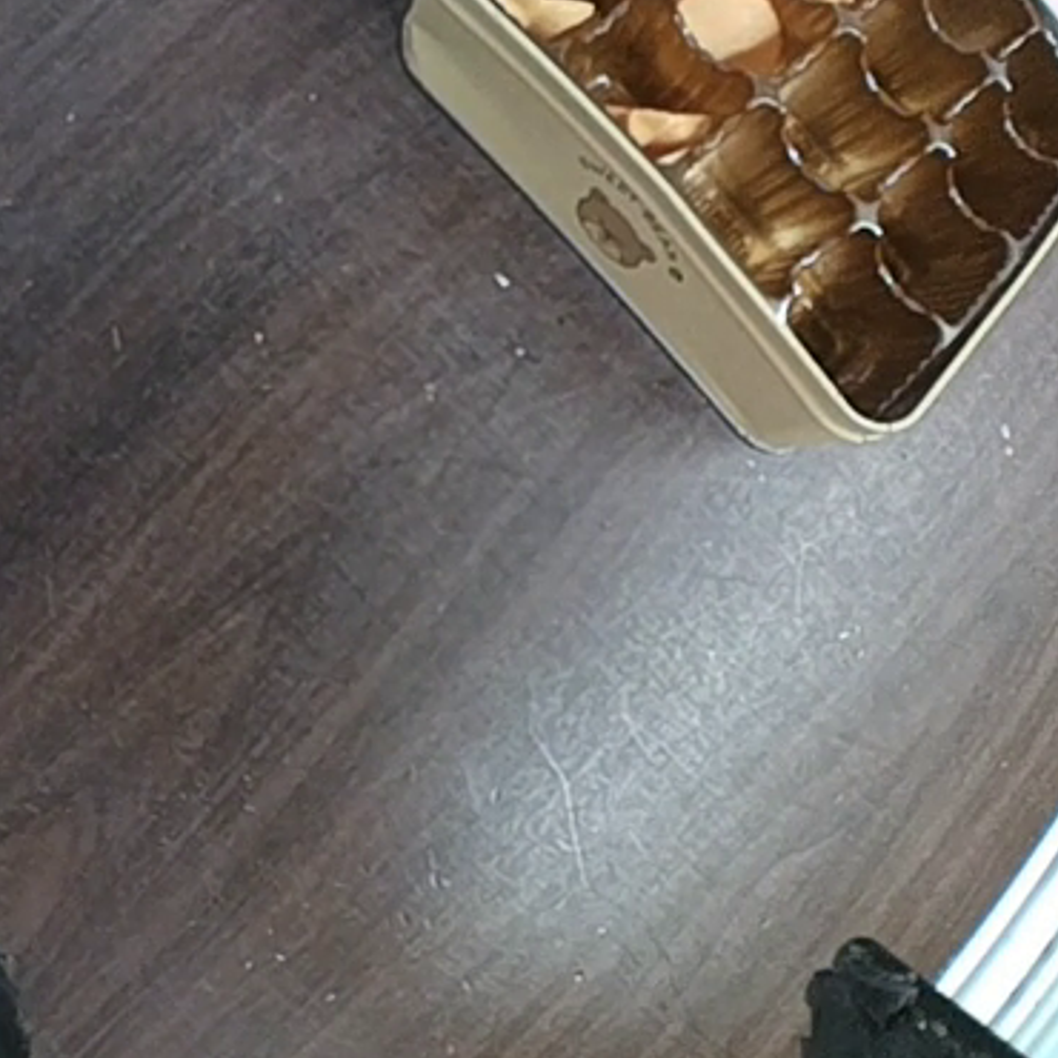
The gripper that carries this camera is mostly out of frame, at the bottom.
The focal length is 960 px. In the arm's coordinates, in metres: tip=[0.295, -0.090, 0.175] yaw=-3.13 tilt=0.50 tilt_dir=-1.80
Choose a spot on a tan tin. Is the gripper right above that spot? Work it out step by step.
Tan tin: at (885, 172)
Going straight down, the gripper lands at: (336, 736)
Error right in the picture ≈ 0.157 m
Error up in the picture ≈ 0.162 m
Picture right, in the arm's axes = (cos(yaw), sin(yaw)) = (cos(-3.13), sin(-3.13)) = (-1.000, -0.012)
Picture up, in the arm's axes = (-sin(yaw), cos(yaw)) = (0.012, -1.000)
Move = error right × picture right + error up × picture up = 0.157 × (-1.000, -0.012) + 0.162 × (0.012, -1.000) = (-0.155, -0.164) m
New position = tip + move = (0.295, -0.090) + (-0.155, -0.164) = (0.140, -0.254) m
Length of the move = √((-0.155)² + (-0.164)²) = 0.226 m
Lined up (within 0.02 m)? 0.226 ≥ 0.02, so no
